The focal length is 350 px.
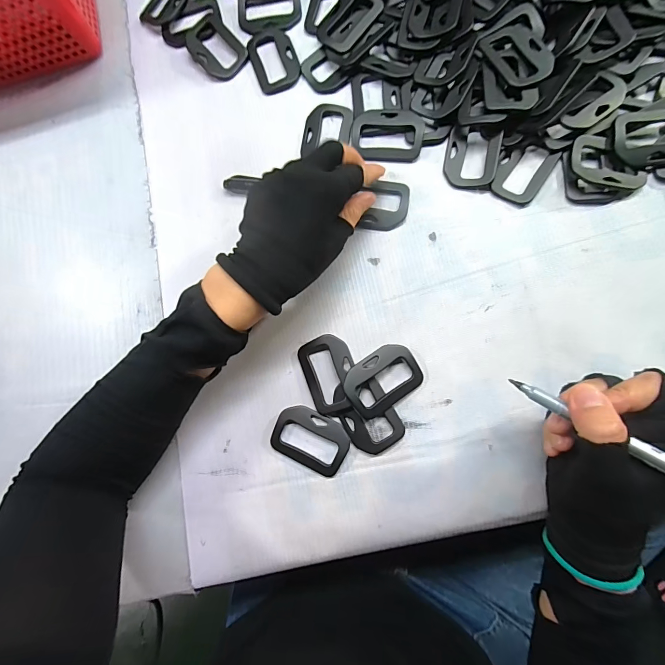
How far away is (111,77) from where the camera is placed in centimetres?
35.0

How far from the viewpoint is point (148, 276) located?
1.030 feet

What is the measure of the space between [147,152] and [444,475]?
39.2 cm

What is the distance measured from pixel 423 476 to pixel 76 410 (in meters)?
0.257

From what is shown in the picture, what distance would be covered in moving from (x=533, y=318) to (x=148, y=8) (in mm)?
476

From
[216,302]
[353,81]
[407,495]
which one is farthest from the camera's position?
[353,81]

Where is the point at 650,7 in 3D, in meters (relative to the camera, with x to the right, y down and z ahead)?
(0.258, -0.263, 0.286)

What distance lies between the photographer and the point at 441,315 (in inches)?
11.22

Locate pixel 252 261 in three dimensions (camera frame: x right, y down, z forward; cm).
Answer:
(-5.4, -4.8, 23.6)

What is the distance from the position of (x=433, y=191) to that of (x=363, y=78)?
0.126 meters

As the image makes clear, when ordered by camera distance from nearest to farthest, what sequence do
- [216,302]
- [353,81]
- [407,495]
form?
[216,302], [407,495], [353,81]

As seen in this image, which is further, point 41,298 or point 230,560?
point 41,298

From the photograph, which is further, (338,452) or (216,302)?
(338,452)

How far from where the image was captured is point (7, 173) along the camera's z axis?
347mm

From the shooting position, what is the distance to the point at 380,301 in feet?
0.959

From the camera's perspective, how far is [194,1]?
35.0 centimetres

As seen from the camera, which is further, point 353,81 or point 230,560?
point 353,81

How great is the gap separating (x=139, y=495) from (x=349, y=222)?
0.277m

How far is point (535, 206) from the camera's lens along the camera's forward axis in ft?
0.943

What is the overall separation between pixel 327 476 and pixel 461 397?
123 mm

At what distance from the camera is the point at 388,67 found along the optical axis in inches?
12.08

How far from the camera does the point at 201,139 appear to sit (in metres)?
0.330

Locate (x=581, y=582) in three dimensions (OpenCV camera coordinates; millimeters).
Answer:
(162, 163, 229)
